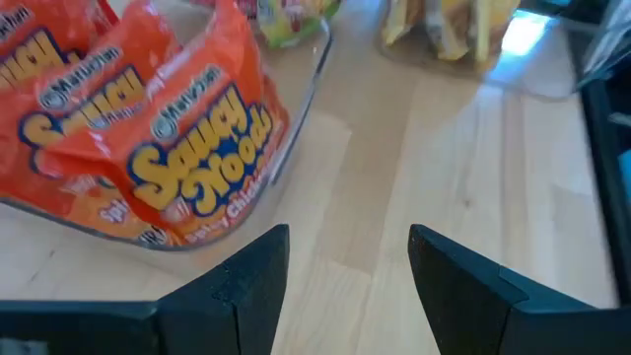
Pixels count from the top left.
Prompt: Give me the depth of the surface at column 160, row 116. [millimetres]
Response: 146

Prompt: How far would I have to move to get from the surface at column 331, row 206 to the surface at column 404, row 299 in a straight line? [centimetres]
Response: 8.8

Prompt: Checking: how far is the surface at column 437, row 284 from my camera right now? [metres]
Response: 0.084

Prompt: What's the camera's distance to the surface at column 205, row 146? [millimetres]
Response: 163

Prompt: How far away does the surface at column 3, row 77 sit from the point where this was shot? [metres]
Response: 0.178

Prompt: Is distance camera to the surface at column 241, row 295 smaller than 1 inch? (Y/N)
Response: N

